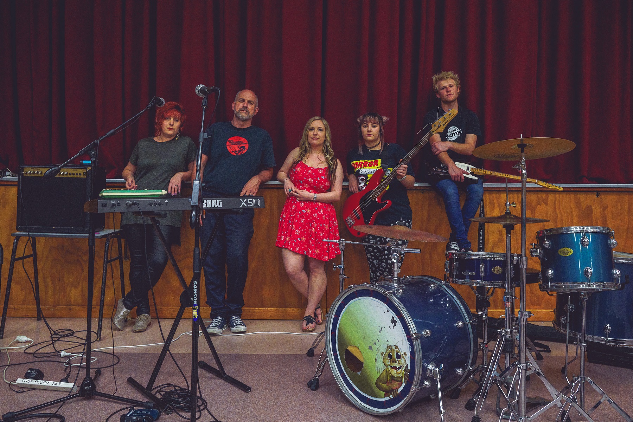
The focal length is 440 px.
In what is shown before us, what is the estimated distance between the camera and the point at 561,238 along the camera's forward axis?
1.99m

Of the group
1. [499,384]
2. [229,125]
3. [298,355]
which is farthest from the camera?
[229,125]

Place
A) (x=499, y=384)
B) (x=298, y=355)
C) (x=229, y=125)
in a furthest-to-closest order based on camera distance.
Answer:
(x=229, y=125) → (x=298, y=355) → (x=499, y=384)

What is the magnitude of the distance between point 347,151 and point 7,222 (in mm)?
2727

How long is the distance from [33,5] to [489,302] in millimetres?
4065

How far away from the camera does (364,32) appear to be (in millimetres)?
3484

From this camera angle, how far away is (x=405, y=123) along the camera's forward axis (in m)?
3.58

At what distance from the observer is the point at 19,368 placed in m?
2.36

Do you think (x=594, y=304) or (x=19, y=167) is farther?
(x=19, y=167)

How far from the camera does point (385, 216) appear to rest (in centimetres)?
308

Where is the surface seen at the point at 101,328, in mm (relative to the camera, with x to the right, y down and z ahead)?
(-1410, 769, 2854)

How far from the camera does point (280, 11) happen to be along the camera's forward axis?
3568mm

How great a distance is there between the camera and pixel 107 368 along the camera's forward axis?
238 cm

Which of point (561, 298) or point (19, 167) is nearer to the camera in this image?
point (561, 298)

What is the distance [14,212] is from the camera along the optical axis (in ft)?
11.1

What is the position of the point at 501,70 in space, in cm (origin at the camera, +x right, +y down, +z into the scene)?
(152, -116, 360)

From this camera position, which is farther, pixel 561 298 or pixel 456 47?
pixel 456 47

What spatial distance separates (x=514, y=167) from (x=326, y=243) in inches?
56.2

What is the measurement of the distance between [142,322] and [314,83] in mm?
2242

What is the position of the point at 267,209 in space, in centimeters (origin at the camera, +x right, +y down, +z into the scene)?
(-39, -1, 343)

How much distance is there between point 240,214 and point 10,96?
2.24 m

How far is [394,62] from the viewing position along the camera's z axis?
11.5 ft

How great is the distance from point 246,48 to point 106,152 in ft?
4.60
